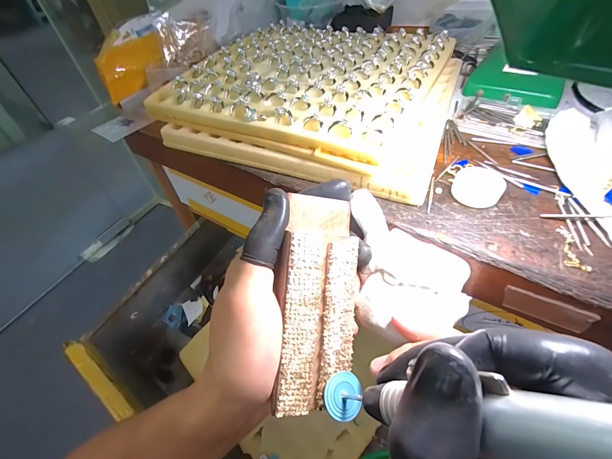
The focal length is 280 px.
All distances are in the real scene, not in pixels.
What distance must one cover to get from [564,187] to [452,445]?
215 mm

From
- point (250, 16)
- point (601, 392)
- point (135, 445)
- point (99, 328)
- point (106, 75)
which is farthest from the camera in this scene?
point (250, 16)

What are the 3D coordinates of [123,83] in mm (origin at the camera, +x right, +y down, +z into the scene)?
(-216, -173, 336)

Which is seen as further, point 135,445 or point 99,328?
point 99,328

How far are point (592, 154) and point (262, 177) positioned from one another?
0.263m

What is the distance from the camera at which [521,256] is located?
0.176 meters

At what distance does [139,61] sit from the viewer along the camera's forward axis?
0.340 m

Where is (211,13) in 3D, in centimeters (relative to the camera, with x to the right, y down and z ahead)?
(-12.8, -29.2, 38.4)

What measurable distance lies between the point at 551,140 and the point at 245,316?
27.6cm

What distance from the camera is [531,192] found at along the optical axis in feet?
0.693

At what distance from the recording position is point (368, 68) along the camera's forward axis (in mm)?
291

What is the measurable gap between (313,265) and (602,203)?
0.663 feet

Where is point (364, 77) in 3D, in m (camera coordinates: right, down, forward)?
(0.057, -0.149, 0.278)

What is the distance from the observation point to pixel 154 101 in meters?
0.293

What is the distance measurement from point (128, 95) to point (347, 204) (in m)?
0.322

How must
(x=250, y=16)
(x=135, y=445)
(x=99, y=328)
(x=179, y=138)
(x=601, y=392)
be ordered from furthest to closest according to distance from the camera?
(x=250, y=16) > (x=99, y=328) > (x=179, y=138) > (x=135, y=445) > (x=601, y=392)

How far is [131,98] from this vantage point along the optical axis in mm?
348

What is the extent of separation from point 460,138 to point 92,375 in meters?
0.473

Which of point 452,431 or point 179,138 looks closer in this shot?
point 452,431

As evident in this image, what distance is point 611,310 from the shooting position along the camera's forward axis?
0.154 metres

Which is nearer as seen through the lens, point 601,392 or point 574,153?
point 601,392

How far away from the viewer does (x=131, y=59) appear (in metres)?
0.332

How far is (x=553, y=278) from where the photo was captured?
0.546 feet
